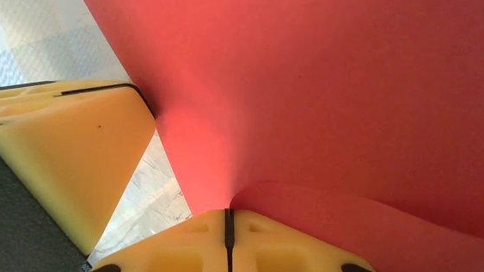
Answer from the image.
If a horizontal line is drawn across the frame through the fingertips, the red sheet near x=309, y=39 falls above it.
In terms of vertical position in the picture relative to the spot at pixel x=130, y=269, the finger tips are further up.
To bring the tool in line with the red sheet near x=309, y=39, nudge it right.
